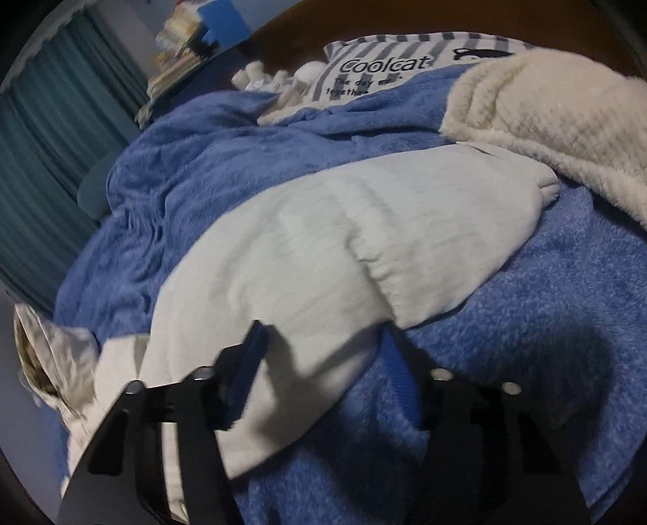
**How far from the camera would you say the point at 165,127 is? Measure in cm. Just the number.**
47.7

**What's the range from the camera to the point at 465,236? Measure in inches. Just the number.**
4.4

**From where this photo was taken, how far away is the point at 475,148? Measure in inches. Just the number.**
6.2

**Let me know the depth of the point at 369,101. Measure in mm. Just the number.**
349

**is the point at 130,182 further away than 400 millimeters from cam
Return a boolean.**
true

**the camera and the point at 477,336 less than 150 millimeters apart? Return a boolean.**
true

